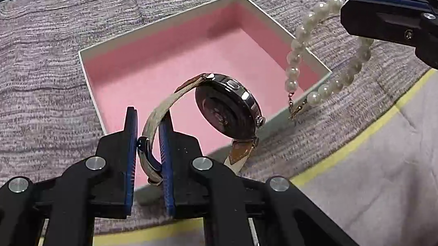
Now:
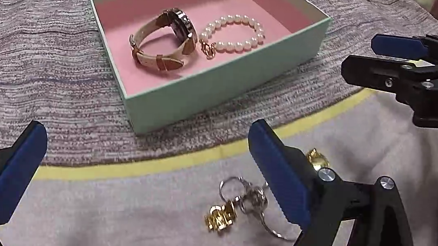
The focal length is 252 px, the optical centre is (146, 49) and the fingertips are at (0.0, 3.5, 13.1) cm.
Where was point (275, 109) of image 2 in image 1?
[270, 168]
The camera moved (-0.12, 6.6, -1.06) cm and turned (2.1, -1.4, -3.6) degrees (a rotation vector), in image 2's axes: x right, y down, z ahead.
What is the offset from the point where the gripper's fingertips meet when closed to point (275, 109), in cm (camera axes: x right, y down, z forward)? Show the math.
In image 1: (270, 168)
Lens distortion: too large to triangulate
Estimated depth ≈ 18.2 cm
Right of the camera ≈ 10.5 cm
Down from the camera ≈ 4.9 cm
From the fingertips = (right, down, depth) - fingertips = (10.5, 4.9, 18.2) - (0.0, 3.5, 13.1) = (10.5, 1.4, 5.1) cm
If I closed now, would that point be between the fingertips? no
